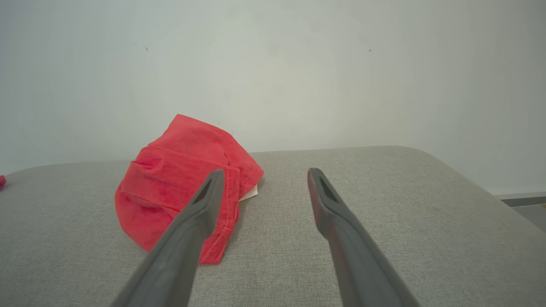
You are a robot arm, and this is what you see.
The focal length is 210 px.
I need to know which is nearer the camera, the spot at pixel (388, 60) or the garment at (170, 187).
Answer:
garment at (170, 187)
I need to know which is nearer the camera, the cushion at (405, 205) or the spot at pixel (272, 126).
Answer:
cushion at (405, 205)
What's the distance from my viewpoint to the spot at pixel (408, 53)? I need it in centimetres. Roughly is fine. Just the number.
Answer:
53
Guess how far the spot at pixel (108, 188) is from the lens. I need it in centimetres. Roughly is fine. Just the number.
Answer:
37
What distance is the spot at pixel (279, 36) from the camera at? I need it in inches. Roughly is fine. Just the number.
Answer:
21
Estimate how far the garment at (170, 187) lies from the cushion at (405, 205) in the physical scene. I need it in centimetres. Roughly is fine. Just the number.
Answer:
30
